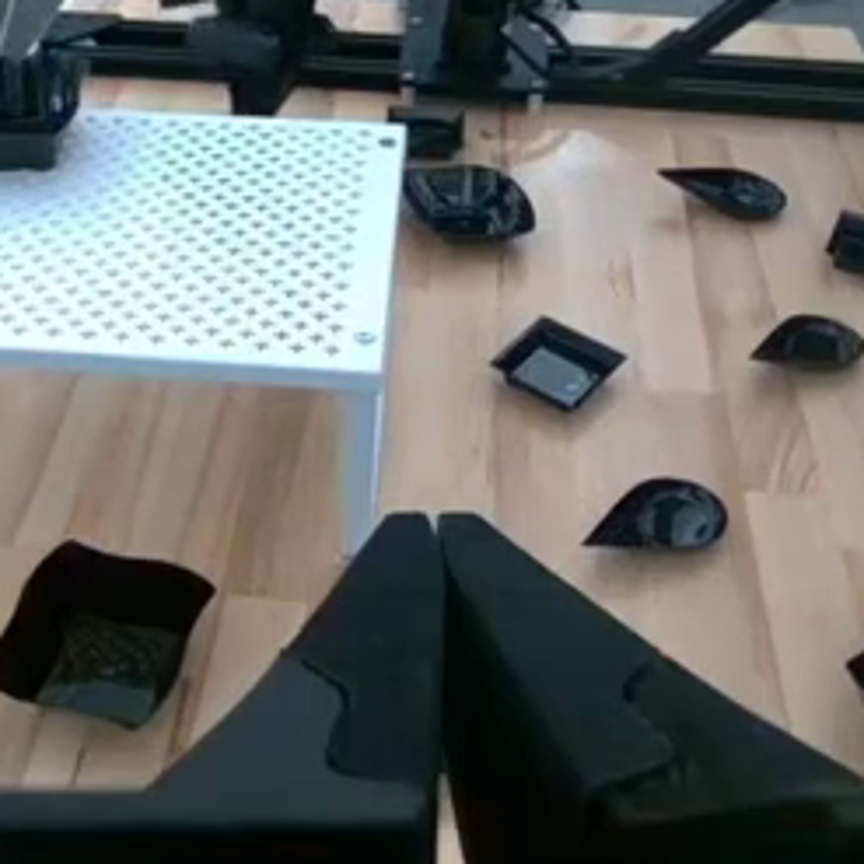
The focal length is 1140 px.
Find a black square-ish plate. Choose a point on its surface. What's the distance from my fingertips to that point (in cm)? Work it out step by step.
Where the fingertips would meet: pixel (443, 576), depth ≈ 11.0 cm
Black square-ish plate: pixel (92, 645), depth ≈ 53.2 cm
Ahead = object depth - fingertip depth = 53.2 - 11.0 = 42.2 cm
Right of the fingertips ≈ -12.6 cm
Down from the fingertips ≈ 10.7 cm
Distance = √(ahead² + right² + down²) = √(42.2² + (-12.6)² + 10.7²) = 45.3 cm
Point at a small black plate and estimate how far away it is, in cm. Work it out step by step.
Location: (557, 365)
Opposite edges: (514, 342), (595, 383)
Span in the image = √((595 - 514)² + (383 - 342)²) = 91 px
Physical span ≈ 5.6 cm
Distance = focal length × physical span / span in the image = 1140 × 5.6 / 91 = 70.2 cm
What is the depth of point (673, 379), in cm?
70.8
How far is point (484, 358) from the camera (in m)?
0.720
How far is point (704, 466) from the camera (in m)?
0.653
